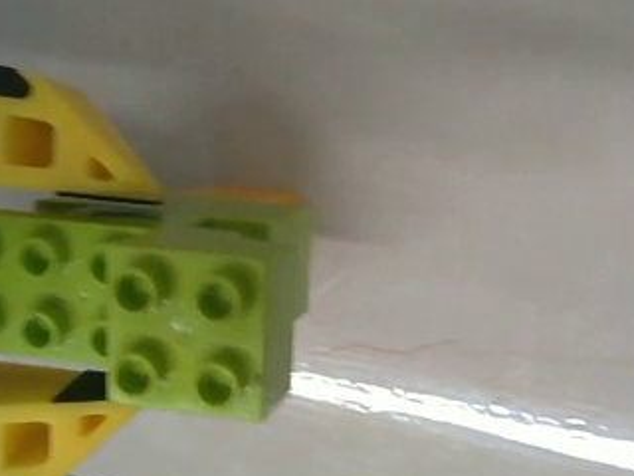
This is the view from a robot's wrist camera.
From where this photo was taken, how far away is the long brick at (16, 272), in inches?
7.0
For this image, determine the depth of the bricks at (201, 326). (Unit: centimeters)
14.9
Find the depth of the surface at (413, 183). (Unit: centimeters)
25.6
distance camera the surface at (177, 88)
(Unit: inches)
10.8
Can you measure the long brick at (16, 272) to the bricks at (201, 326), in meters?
0.052
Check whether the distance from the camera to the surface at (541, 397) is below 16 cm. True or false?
false
